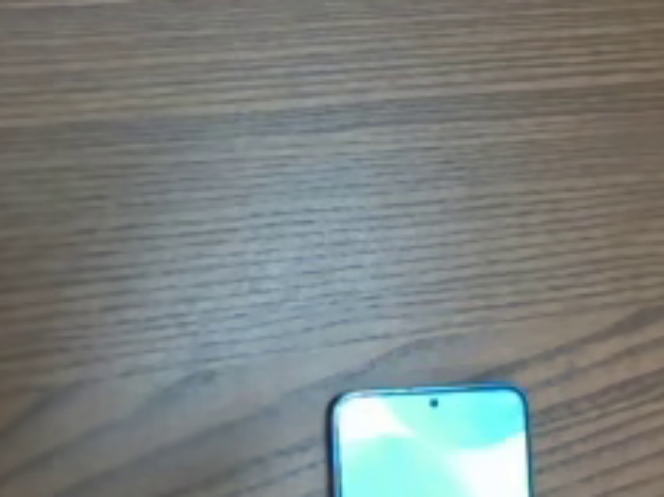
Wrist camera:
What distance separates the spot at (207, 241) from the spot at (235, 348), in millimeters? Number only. 40
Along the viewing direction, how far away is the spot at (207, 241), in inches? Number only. 13.2
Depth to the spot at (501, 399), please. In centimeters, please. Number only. 33.8
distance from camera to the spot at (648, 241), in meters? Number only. 0.371
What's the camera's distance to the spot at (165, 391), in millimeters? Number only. 325
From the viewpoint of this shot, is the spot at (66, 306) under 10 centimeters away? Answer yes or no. No
